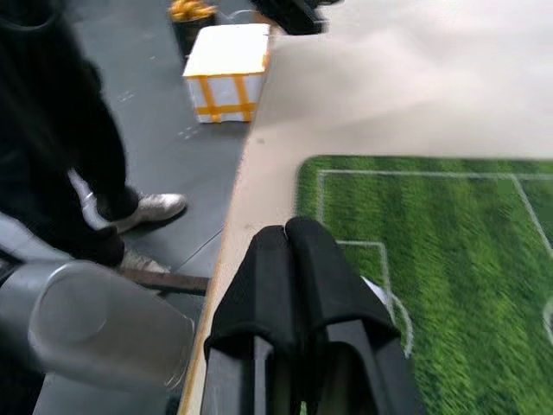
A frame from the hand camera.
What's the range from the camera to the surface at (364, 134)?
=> 220 millimetres
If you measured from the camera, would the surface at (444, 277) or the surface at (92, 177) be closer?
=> the surface at (444, 277)
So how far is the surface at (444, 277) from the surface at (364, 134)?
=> 106 millimetres
